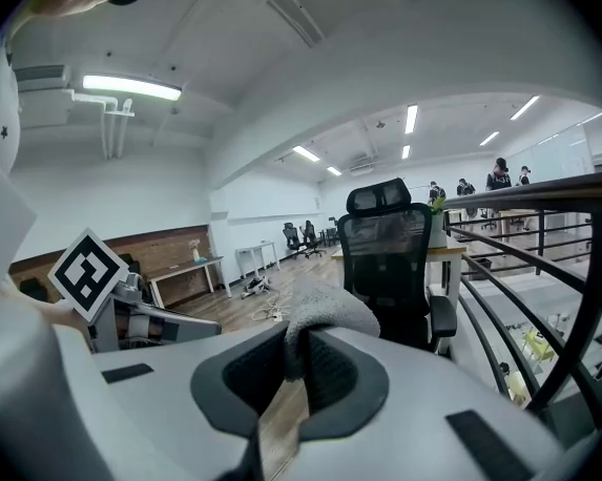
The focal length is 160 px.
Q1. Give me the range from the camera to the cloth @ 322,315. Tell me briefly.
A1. Estimated at 0.10 m.

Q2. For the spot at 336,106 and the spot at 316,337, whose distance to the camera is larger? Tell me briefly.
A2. The spot at 336,106, it's more distant.

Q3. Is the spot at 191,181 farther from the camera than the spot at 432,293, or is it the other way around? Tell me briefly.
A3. My answer is the spot at 191,181.

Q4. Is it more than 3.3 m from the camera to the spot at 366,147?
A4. yep

